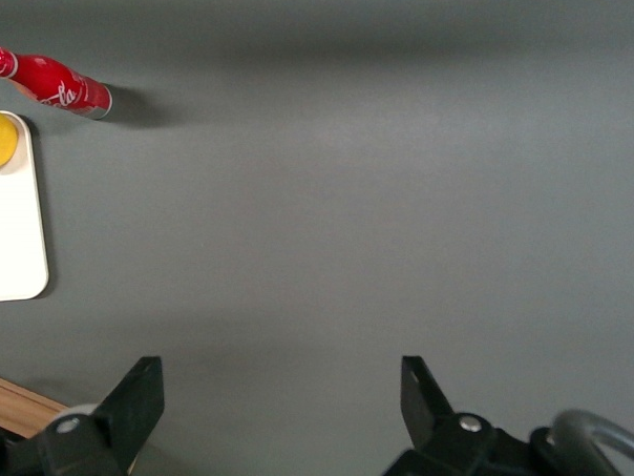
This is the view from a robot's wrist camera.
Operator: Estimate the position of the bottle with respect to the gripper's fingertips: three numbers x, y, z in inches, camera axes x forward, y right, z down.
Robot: 11.0, -10.8, -8.4
